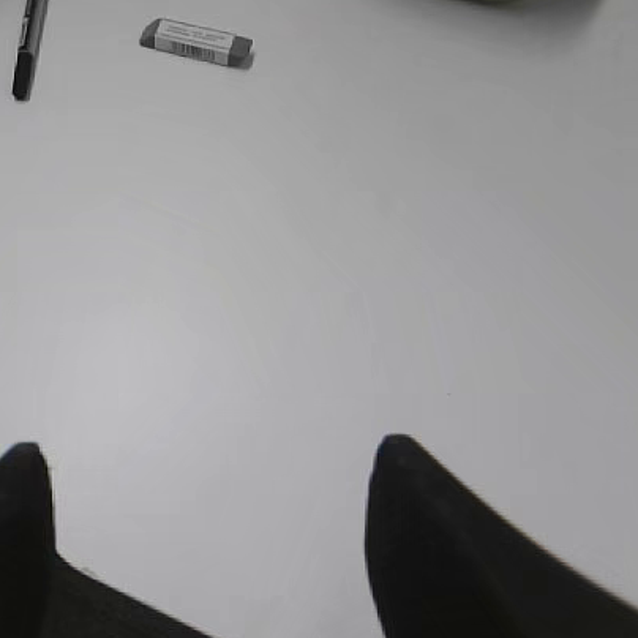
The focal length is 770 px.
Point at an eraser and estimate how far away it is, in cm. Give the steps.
Pixel: (176, 37)
Edge pixels: (144, 30), (249, 54)
Apparent size = sqrt((249 - 144)^2 + (54 - 30)^2) = 108 px
Actual size: about 6.2 cm
Depth = focal length * actual size / apparent size = 770 * 6.2 / 108 = 44.2 cm
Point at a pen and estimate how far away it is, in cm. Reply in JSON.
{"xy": [35, 32], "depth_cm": 44.6}
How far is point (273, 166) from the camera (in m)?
0.413
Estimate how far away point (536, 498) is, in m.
0.337
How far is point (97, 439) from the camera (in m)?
0.345
